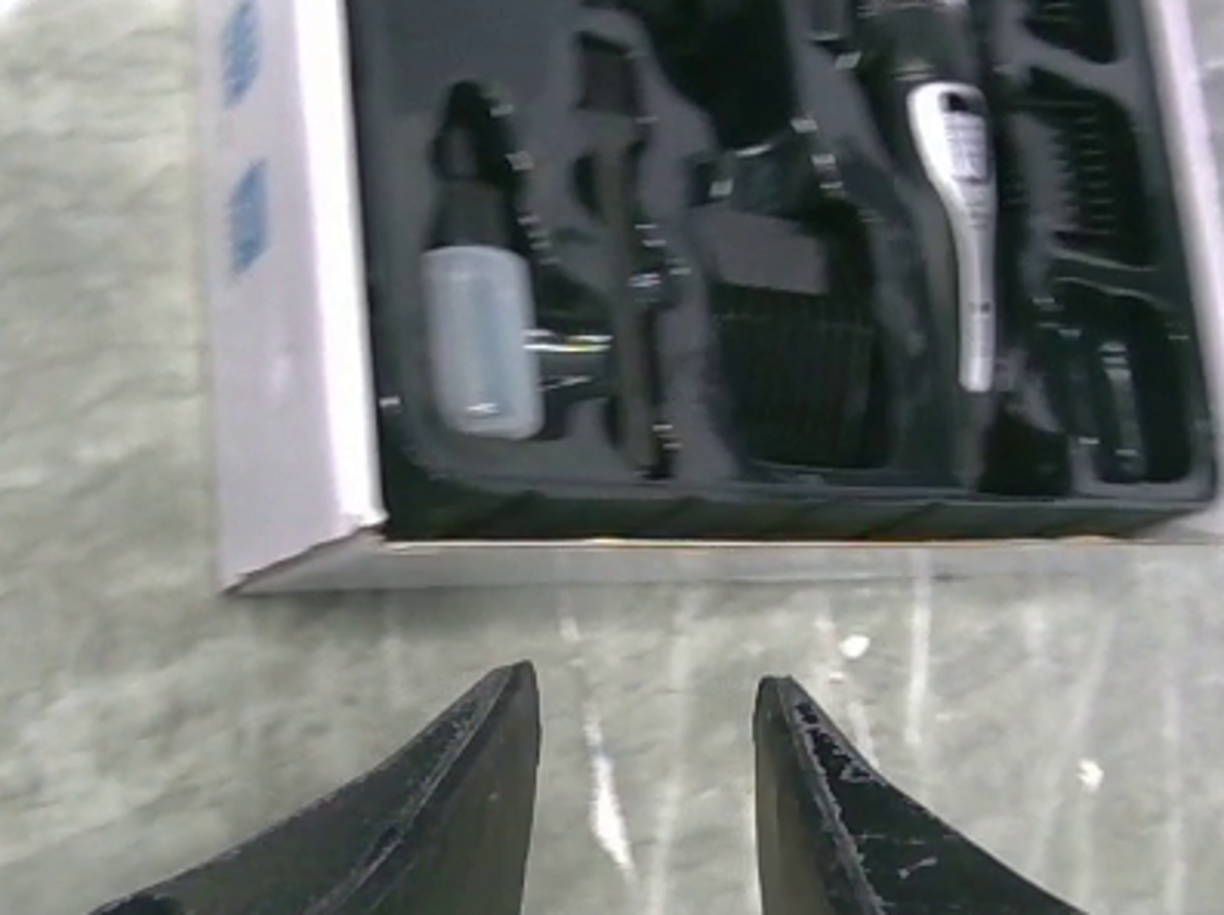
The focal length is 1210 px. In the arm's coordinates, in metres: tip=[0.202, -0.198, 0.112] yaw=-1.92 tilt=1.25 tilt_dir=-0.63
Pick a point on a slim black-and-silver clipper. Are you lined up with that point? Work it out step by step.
Slim black-and-silver clipper: pixel (929, 69)
Where the gripper would land if it went straight down: (318, 757)
Gap right in the picture ≈ 0.113 m
Gap up in the picture ≈ 0.171 m
Picture right, in the arm's axes = (cos(yaw), sin(yaw)) = (cos(-1.92), sin(-1.92)) = (-0.342, -0.940)
Picture up, in the arm's axes = (-sin(yaw), cos(yaw)) = (0.940, -0.342)
Move = gap right × picture right + gap up × picture up = 0.113 × (-0.342, -0.940) + 0.171 × (0.940, -0.342) = (0.122, -0.165) m
New position = tip + move = (0.202, -0.198) + (0.122, -0.165) = (0.324, -0.363) m
Length of the move = √(0.122² + (-0.165)²) = 0.205 m
Lined up (within 0.02 m)? 0.205 ≥ 0.02, so no
